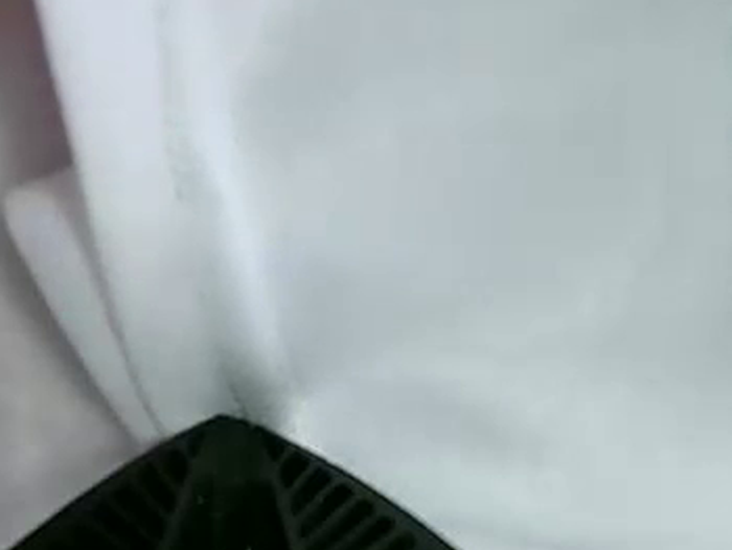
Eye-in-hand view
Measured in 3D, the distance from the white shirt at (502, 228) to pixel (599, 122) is 15 millimetres.
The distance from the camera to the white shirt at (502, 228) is 110 millimetres.
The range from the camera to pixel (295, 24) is 101 millimetres.
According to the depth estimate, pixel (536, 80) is 105 millimetres from the camera.
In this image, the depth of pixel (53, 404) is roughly 113 millimetres.
